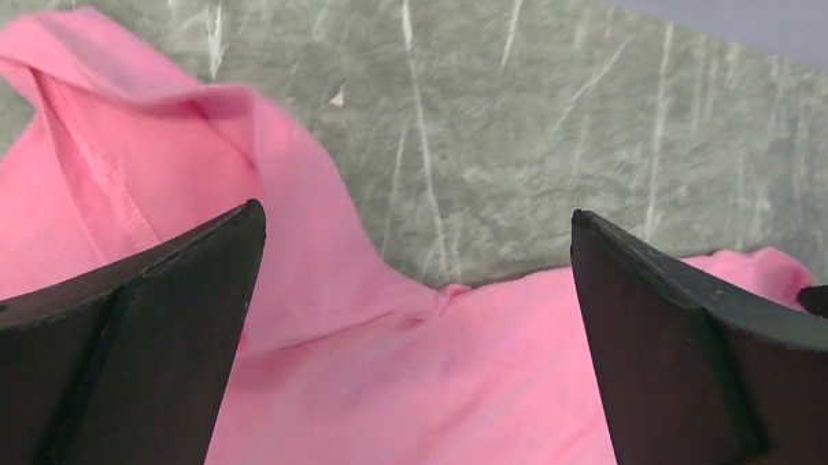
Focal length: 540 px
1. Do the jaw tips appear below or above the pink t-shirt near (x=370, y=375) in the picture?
above
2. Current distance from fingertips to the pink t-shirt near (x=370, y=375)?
5.5 inches
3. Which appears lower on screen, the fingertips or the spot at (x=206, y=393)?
the spot at (x=206, y=393)
